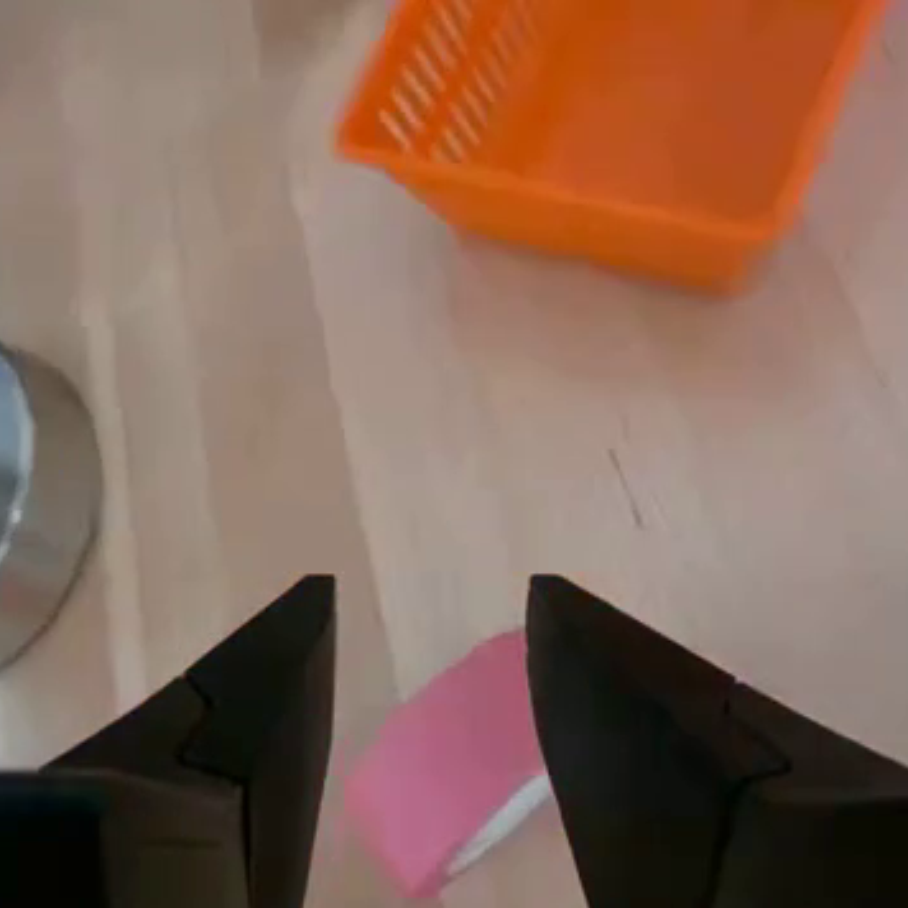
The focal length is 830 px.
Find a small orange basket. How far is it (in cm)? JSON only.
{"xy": [603, 128], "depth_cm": 24.9}
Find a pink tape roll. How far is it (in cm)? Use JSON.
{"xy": [450, 781], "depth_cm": 15.9}
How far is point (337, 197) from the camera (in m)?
0.282
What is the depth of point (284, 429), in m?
0.265
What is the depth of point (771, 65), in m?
0.233
